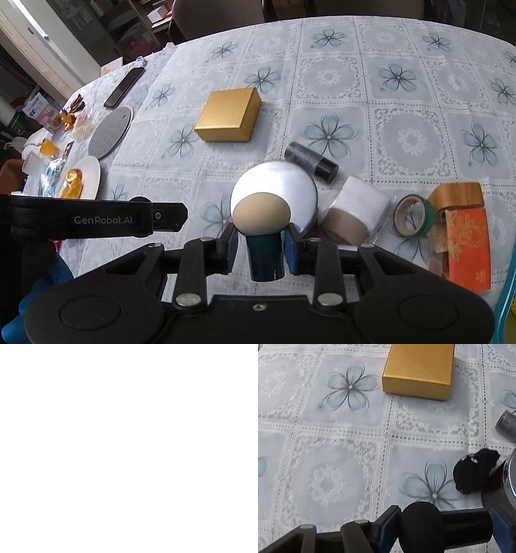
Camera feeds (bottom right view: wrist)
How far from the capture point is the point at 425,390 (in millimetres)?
314

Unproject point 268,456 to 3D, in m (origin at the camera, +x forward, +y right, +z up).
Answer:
(0.312, -0.159, -0.009)

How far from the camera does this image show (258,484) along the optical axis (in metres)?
0.298

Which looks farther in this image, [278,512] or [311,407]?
[311,407]

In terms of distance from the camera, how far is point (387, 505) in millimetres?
282

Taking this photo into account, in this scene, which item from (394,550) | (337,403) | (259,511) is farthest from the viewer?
(337,403)

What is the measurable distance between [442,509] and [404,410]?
13.5cm

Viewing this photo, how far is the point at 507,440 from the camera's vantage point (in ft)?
0.998

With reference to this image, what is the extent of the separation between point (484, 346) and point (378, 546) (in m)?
0.368

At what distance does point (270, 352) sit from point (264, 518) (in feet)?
0.860

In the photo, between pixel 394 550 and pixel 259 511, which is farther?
pixel 259 511

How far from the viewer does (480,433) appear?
12.14 inches

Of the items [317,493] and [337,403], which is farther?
[337,403]

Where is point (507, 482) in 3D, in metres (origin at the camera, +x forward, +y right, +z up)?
(0.193, 0.099, -0.029)

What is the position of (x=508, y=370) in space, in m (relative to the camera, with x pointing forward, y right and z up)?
(0.347, 0.183, 0.124)

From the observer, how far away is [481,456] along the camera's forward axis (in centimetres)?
26.4

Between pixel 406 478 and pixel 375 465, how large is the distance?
0.131 feet

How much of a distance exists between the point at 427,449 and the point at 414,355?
4.92 inches

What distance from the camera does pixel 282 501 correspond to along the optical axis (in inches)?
11.40

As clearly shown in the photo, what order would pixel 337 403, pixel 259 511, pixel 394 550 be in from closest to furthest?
pixel 394 550 → pixel 259 511 → pixel 337 403

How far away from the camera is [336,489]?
0.292 metres

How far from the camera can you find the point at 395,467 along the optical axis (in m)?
0.298

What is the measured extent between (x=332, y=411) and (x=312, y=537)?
0.254 meters
